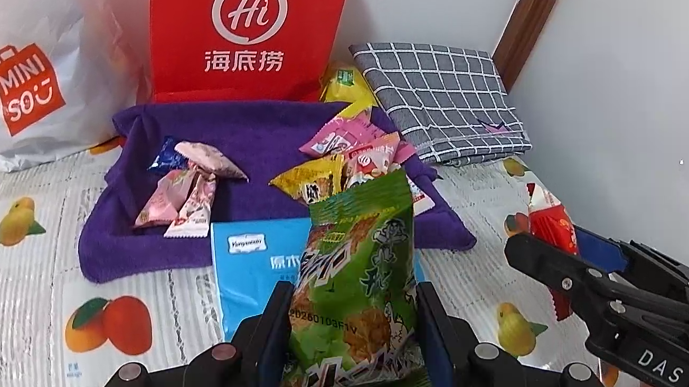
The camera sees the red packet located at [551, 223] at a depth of 13.8 centimeters.
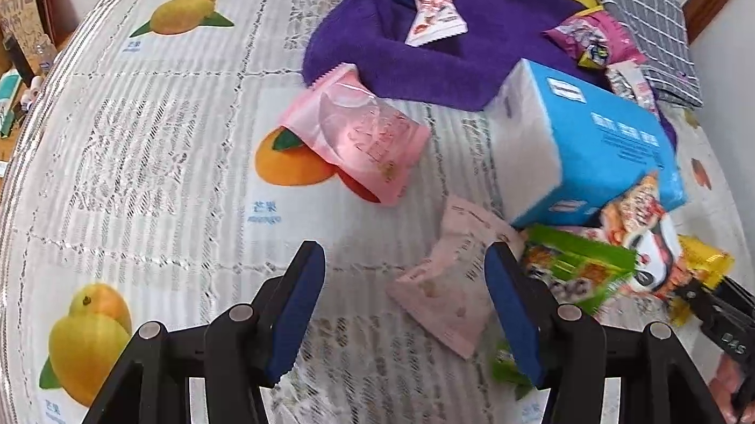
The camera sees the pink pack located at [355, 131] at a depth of 16.7 centimeters.
